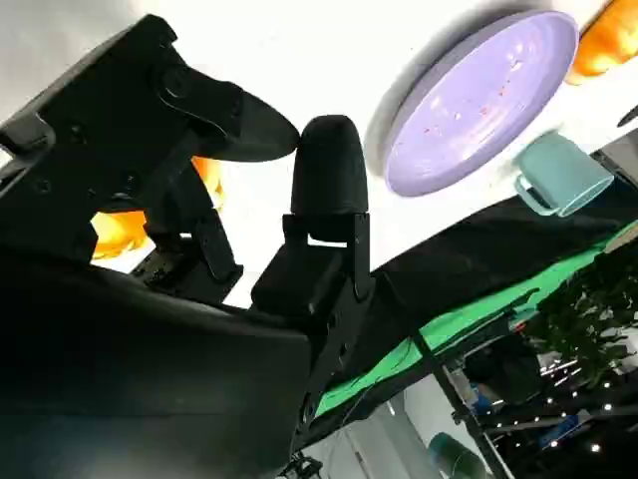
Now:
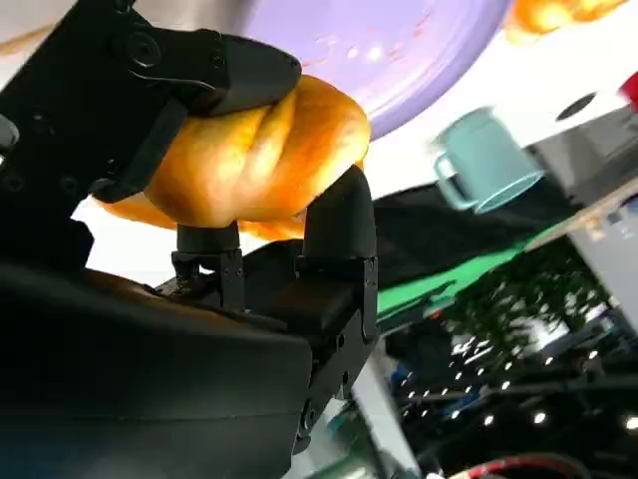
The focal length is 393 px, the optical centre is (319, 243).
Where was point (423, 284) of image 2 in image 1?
[504, 296]
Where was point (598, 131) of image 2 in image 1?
out of view
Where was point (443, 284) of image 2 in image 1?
[524, 294]
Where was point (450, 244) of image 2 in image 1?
[529, 254]
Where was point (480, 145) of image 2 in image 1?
[553, 161]
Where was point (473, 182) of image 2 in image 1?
[549, 192]
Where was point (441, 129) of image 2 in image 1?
[517, 153]
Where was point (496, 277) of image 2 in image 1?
[577, 287]
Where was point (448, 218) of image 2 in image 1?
[523, 229]
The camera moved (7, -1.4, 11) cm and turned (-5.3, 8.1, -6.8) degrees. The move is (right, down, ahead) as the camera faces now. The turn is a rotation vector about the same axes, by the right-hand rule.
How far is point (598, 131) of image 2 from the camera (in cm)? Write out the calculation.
Match in image 1: out of view, so can't triangulate
Depth by eye ~ 172.3 cm
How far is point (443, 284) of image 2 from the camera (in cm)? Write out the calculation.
Match in image 1: (524, 294)
Lens distortion: small
With the camera's turn undone = (524, 294) rotated by (5.3, -8.1, 6.8) degrees = (452, 275)
Parallax in x = 452 - 443 = 9 px, too small to triangulate
Depth by eye ~ 100.3 cm
